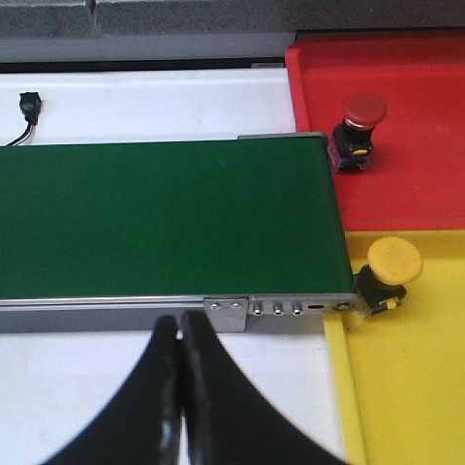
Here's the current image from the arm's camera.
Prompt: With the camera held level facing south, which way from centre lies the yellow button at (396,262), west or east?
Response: West.

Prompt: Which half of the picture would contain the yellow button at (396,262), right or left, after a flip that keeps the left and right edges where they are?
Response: Right.

